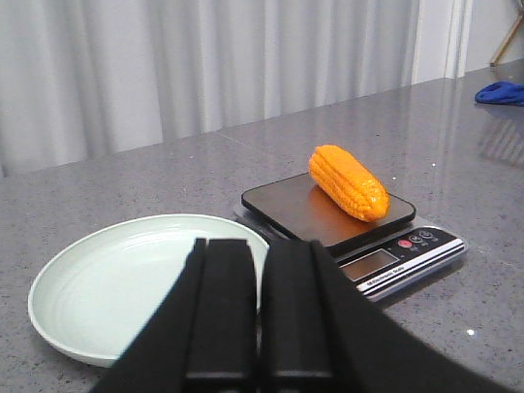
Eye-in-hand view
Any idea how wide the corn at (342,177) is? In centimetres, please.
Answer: 4.6 centimeters.
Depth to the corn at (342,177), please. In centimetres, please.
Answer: 47.7 centimeters.
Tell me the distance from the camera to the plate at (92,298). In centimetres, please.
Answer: 40.7 centimeters.
